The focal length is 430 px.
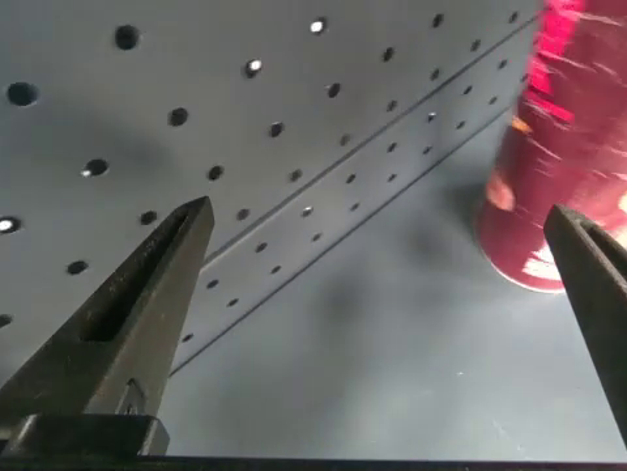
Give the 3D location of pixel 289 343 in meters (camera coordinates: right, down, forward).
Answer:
(-0.010, 0.047, 0.189)

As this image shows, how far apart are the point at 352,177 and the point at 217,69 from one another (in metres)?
0.084

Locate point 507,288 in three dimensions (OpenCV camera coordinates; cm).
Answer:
(8.7, 2.3, 18.5)

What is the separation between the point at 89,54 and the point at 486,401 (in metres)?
0.171

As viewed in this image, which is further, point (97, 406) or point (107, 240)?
point (107, 240)

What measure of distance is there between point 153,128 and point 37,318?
68 mm

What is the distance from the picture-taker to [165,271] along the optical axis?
9.6 cm

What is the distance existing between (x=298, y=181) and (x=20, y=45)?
94mm

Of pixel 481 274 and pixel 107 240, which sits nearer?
pixel 107 240

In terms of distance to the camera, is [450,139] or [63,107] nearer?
[63,107]

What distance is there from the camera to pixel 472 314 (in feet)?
0.597

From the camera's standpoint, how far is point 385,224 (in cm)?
20.8

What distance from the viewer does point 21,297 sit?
0.124 meters

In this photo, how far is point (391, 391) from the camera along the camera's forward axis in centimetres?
17.3

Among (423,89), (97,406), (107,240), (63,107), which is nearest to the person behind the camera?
(97,406)

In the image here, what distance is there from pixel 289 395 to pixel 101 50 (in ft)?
0.458

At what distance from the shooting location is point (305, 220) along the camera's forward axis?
0.601 feet

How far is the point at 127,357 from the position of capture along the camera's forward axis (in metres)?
0.081

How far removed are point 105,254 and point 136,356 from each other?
59mm

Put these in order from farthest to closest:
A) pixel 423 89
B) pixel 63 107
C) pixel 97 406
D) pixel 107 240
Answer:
pixel 423 89
pixel 107 240
pixel 63 107
pixel 97 406

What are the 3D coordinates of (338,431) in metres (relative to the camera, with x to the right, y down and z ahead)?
(0.011, 0.078, 0.169)

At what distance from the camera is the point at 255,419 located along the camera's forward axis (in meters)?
0.177

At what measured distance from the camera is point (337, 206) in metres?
0.191
